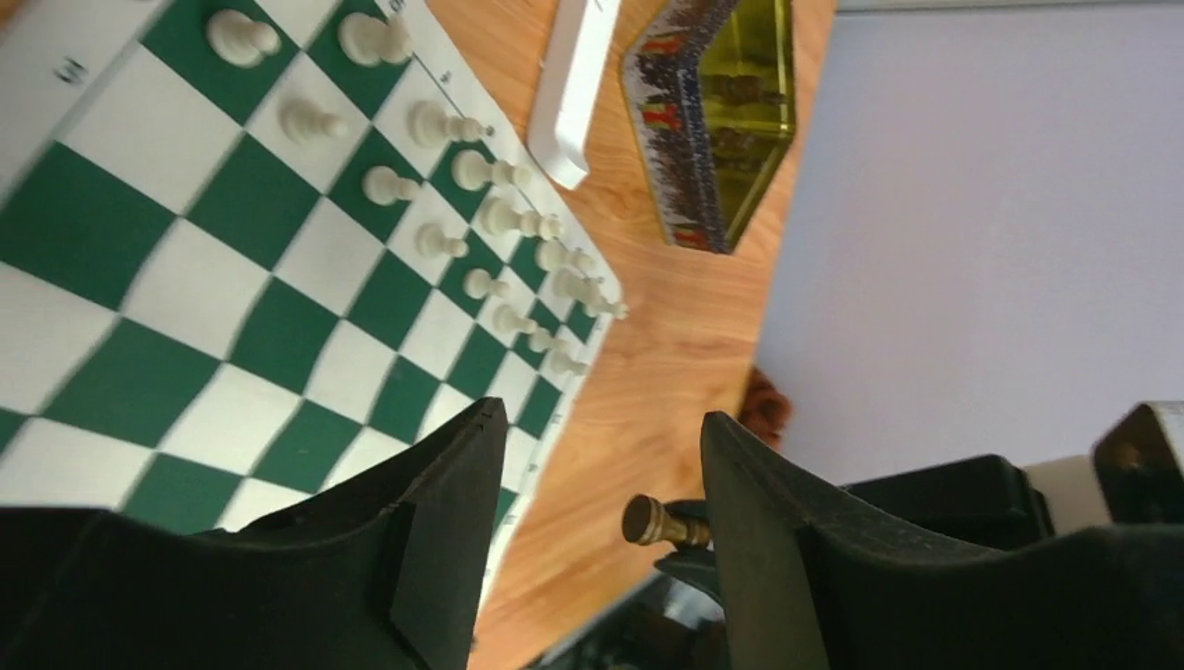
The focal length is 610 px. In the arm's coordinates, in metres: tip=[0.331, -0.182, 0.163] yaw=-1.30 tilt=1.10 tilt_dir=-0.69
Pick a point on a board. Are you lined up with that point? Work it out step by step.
Board: at (245, 345)
Where the gripper would land if it went straight down: (261, 314)
Gap right in the image ~ -0.008 m
Gap up in the image ~ -0.010 m
Image right, in the arm's axes = (cos(yaw), sin(yaw)) = (cos(-1.30), sin(-1.30)) = (0.267, -0.964)
Image up, in the arm's axes = (-sin(yaw), cos(yaw)) = (0.964, 0.267)
Move = gap right * image right + gap up * image up = -0.008 * (0.267, -0.964) + (-0.010) * (0.964, 0.267) = (-0.012, 0.005) m
New position = tip + move = (0.331, -0.182) + (-0.012, 0.005) = (0.319, -0.177) m
Length of the move = sqrt((-0.012)**2 + 0.005**2) = 0.013 m
Lined up (within 0.02 m)? 0.013 < 0.02, so yes
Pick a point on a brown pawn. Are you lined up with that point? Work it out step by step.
Brown pawn: at (651, 526)
Where the gripper would land if it went straight down: (261, 314)
Gap right in the image ~ 0.043 m
Gap up in the image ~ -0.061 m
Image right, in the arm's axes = (cos(yaw), sin(yaw)) = (cos(-1.30), sin(-1.30)) = (0.267, -0.964)
Image up, in the arm's axes = (-sin(yaw), cos(yaw)) = (0.964, 0.267)
Move = gap right * image right + gap up * image up = 0.043 * (0.267, -0.964) + (-0.061) * (0.964, 0.267) = (-0.047, -0.058) m
New position = tip + move = (0.331, -0.182) + (-0.047, -0.058) = (0.284, -0.240) m
Length of the move = sqrt((-0.047)**2 + (-0.058)**2) = 0.075 m
Lined up (within 0.02 m)? 0.075 >= 0.02, so no
